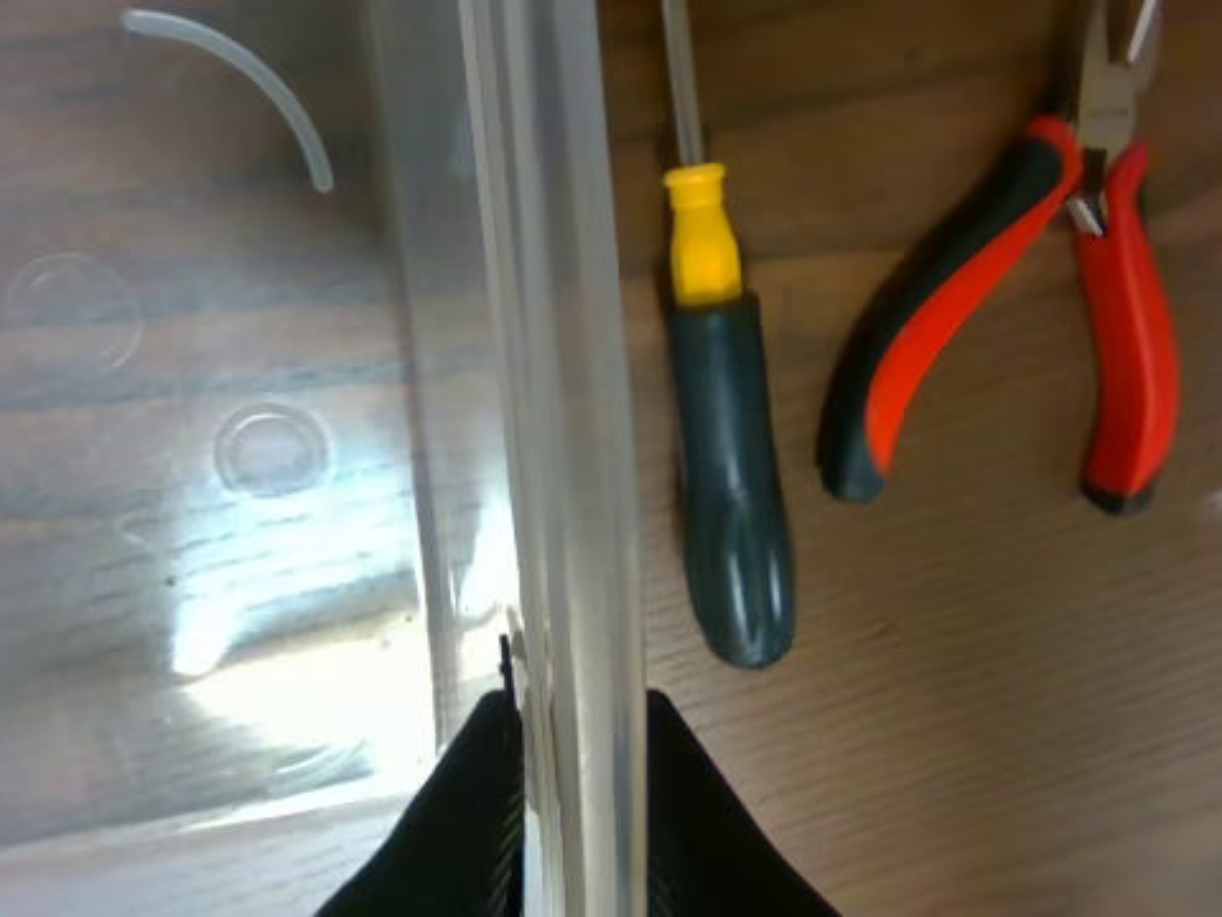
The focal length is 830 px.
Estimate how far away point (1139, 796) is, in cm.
22.9
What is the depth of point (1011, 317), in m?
0.176
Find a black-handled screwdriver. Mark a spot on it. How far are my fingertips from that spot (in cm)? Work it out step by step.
Where the fingertips would meet: pixel (568, 758), depth ≈ 9.5 cm
Black-handled screwdriver: pixel (739, 543), depth ≈ 15.7 cm
Ahead = object depth − fingertip depth = 15.7 − 9.5 = 6.2 cm
Right of the fingertips ≈ 3.2 cm
Down from the fingertips ≈ -1.8 cm
Straight-line distance = √(ahead² + right² + down²) = √(6.2² + 3.2² + (-1.8)²) = 7.2 cm
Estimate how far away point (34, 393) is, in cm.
14.1
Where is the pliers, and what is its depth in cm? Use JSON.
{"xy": [1078, 164], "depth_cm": 15.6}
